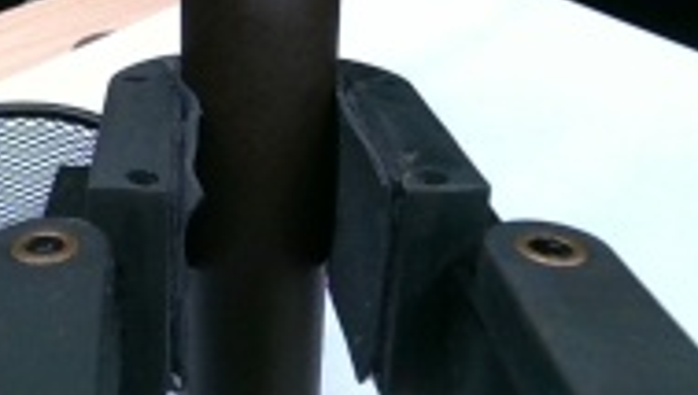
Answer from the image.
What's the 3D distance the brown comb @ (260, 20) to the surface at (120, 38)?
Around 365 mm.
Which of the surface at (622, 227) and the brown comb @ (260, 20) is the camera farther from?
The surface at (622, 227).
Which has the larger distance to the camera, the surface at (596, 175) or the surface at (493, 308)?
The surface at (596, 175).
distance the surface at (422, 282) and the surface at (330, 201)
Around 23 mm.
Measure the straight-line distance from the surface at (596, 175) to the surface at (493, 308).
Around 345 mm.
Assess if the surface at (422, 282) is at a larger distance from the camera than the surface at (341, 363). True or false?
False.
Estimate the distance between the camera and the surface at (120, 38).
Around 434 mm.
